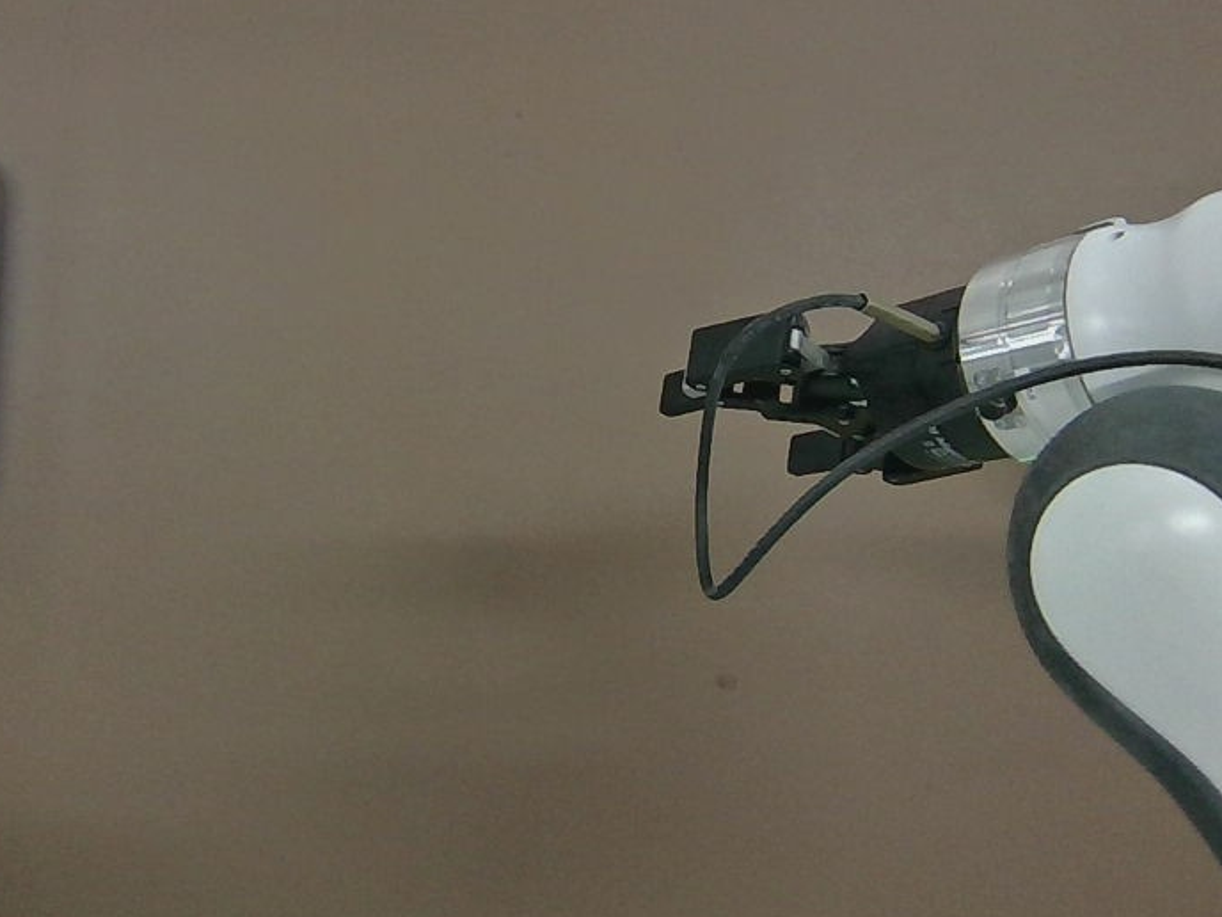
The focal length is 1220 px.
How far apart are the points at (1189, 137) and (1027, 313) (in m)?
0.57
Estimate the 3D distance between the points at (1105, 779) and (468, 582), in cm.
46.5
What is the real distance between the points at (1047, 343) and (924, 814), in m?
0.52
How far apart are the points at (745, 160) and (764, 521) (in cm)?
26.4
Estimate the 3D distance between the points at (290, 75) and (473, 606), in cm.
41.4
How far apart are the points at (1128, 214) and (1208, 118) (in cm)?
10.3
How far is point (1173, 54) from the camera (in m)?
0.93
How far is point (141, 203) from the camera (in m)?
0.89
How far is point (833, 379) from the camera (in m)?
0.52
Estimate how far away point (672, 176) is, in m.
0.90
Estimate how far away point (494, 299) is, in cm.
88.9
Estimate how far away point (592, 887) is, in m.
0.82
